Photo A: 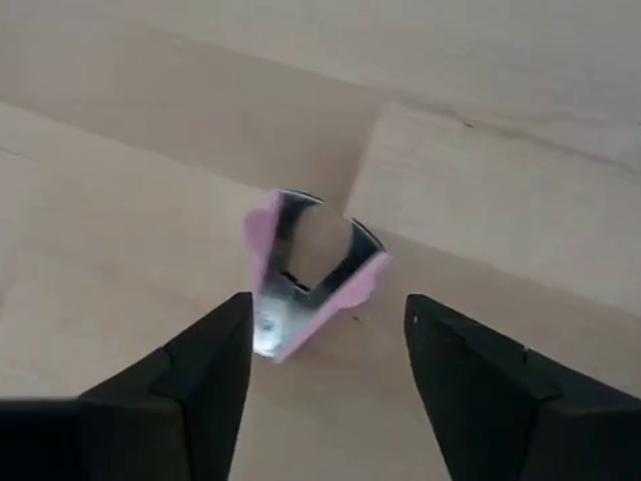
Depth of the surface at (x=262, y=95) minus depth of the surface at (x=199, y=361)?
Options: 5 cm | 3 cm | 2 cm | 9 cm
9 cm
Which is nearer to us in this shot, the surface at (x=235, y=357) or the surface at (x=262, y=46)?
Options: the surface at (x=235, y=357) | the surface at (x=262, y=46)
the surface at (x=235, y=357)
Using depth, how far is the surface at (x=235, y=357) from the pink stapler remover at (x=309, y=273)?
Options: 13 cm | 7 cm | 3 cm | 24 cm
7 cm
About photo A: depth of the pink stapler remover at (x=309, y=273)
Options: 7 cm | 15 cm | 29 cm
15 cm
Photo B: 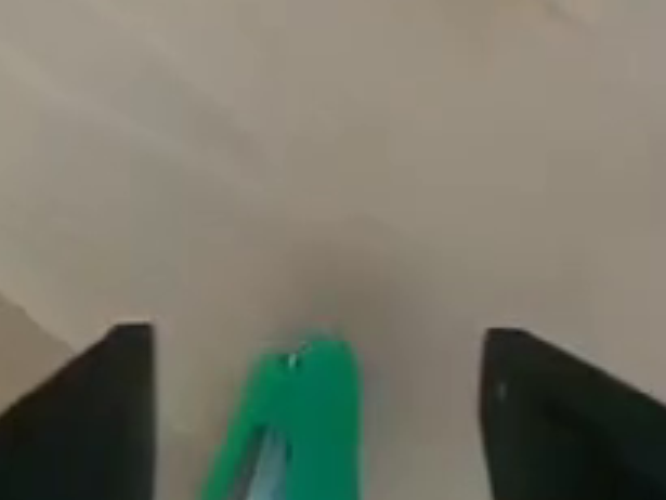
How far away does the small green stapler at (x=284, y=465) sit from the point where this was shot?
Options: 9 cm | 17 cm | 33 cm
17 cm
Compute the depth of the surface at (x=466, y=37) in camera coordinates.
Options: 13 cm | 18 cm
18 cm
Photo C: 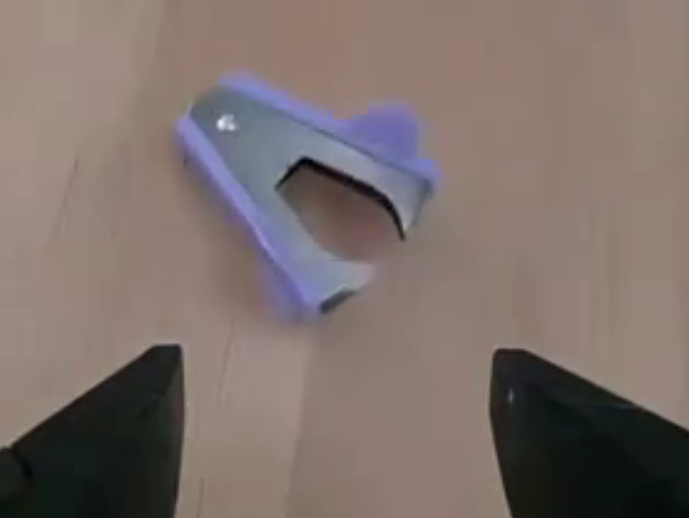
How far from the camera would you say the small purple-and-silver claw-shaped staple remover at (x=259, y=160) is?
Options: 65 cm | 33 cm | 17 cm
17 cm
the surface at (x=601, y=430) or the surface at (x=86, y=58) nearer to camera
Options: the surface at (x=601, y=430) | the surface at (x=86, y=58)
the surface at (x=601, y=430)
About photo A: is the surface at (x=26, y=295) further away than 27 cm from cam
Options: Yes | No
No
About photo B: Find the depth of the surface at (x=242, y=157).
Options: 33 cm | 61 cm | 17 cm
17 cm
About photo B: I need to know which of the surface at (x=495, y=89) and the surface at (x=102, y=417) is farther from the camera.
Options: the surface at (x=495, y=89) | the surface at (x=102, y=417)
the surface at (x=495, y=89)
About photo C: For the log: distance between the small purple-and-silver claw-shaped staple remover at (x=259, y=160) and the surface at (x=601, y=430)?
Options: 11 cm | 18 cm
11 cm
